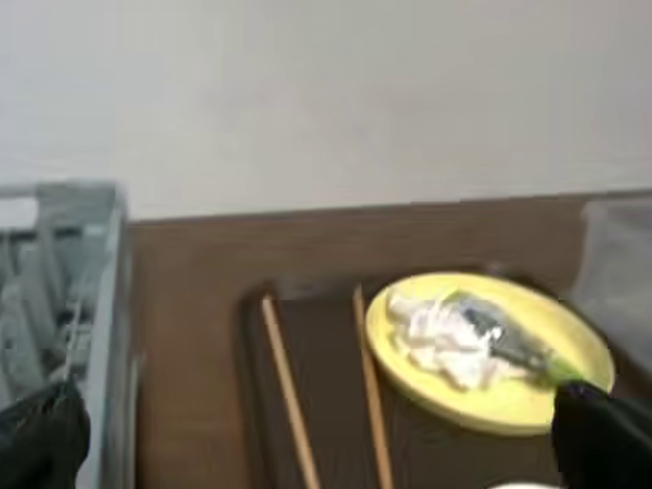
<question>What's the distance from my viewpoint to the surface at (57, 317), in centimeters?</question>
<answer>41</answer>
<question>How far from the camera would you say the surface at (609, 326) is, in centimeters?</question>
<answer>43</answer>
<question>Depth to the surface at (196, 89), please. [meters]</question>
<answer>0.55</answer>
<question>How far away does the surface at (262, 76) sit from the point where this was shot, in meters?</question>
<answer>0.56</answer>
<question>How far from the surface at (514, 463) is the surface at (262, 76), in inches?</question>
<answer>18</answer>
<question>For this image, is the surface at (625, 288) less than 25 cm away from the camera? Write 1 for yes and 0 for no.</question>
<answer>0</answer>
